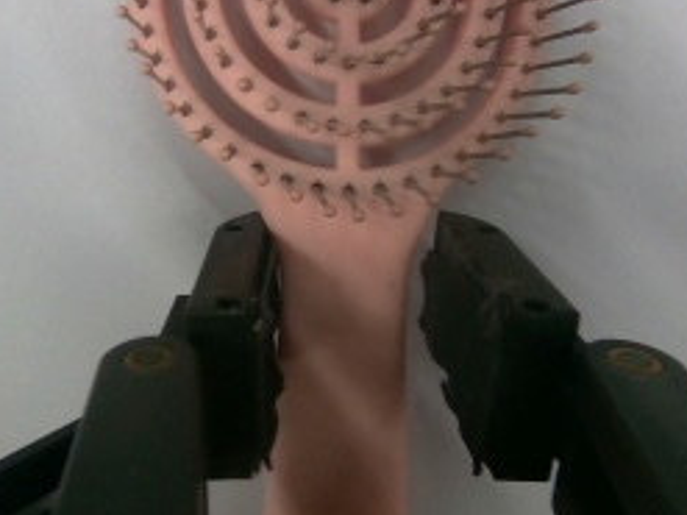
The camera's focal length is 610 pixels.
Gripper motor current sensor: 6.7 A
[request] How far does the pink hairbrush seen at (x=351, y=62) lie from the point of view of this shot?
[reply] 0.081 metres
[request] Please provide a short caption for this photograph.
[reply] A pink hairbrush between gripper jaws
[request] What's the range from the camera to the spot at pixel (x=410, y=68)?
[reply] 0.084 metres
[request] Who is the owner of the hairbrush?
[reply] The photo does not show that.
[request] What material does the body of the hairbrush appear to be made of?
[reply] It appears to be plastic.
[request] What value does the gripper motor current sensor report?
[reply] 6.7 A
[request] If you stretched a string from the spot at pixel (x=415, y=371) straight to the spot at pixel (x=148, y=457), how long would it be?
[reply] 0.068 metres
[request] Depth comparison between the spot at pixel (x=415, y=371) and the spot at pixel (x=148, y=457): which is farther?
[reply] the spot at pixel (x=415, y=371)
